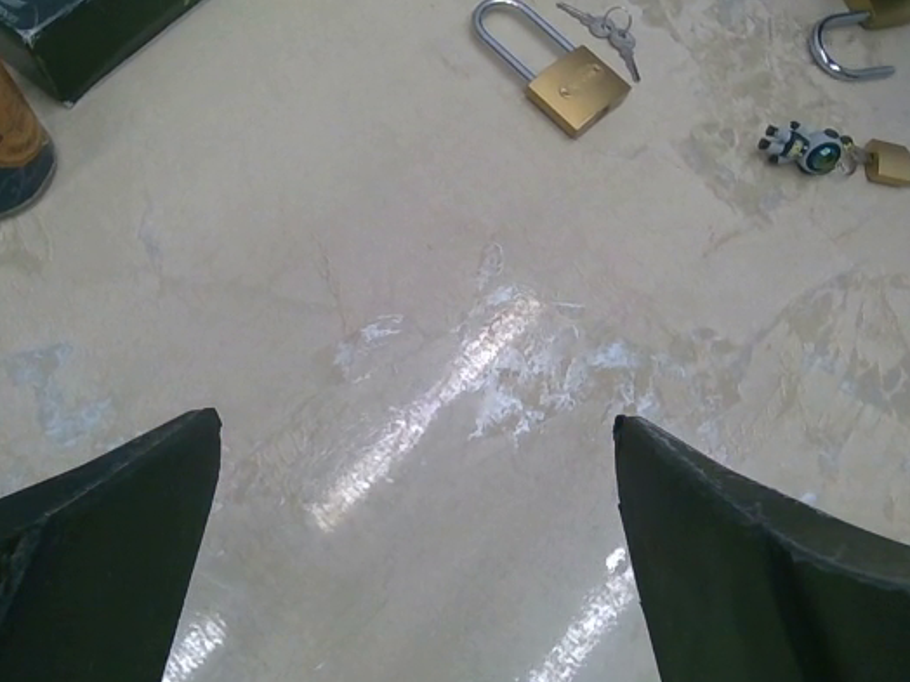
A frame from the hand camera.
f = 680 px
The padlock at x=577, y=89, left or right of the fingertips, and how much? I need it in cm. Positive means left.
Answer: -9.1
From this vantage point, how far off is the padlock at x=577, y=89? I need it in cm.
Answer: 43.4
